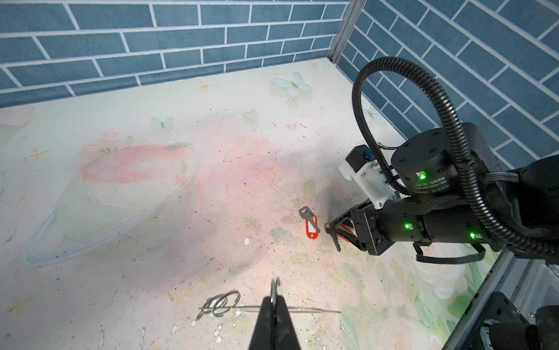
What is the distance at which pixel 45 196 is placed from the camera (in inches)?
11.68

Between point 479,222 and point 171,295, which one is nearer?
point 479,222

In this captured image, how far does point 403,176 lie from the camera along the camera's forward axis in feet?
0.617

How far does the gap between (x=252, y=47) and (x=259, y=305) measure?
584mm

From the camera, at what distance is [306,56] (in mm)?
666

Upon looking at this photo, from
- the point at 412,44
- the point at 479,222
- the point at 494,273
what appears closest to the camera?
the point at 479,222

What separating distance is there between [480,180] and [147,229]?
1.305 ft

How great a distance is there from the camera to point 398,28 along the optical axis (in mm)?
544

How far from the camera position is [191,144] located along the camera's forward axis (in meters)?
0.396

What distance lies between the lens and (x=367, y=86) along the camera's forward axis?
670 millimetres

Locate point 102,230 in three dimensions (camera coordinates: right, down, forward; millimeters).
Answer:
(-253, 54, 292)

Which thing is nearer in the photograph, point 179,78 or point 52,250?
point 52,250

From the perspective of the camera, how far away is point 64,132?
0.349m

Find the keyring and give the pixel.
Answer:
[223,302]

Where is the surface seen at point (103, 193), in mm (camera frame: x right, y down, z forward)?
(-273, 2, 317)

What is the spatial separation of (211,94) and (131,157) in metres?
0.226

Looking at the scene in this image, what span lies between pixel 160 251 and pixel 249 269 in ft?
0.451

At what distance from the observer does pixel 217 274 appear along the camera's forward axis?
30.0cm
